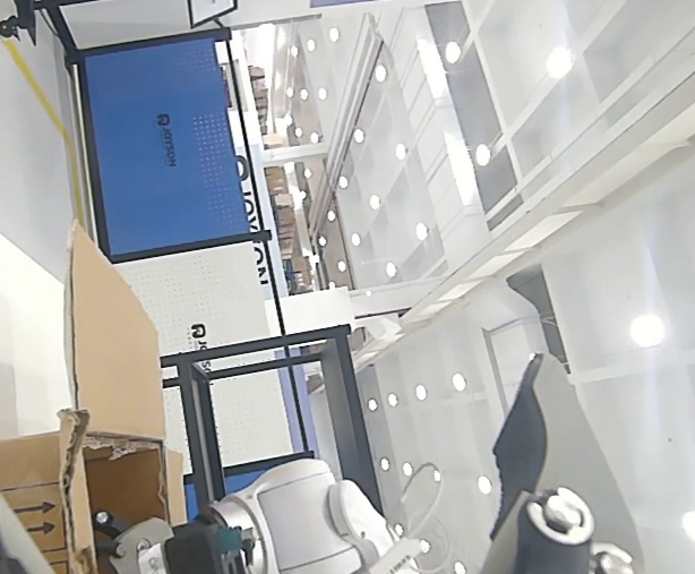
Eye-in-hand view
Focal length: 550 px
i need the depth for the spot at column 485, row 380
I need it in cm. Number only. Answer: 609.1
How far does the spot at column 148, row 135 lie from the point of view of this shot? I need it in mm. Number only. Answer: 3613
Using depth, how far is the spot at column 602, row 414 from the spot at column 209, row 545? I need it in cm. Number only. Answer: 597.3
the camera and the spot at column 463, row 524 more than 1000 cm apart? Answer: nope
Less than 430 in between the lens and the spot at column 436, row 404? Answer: yep
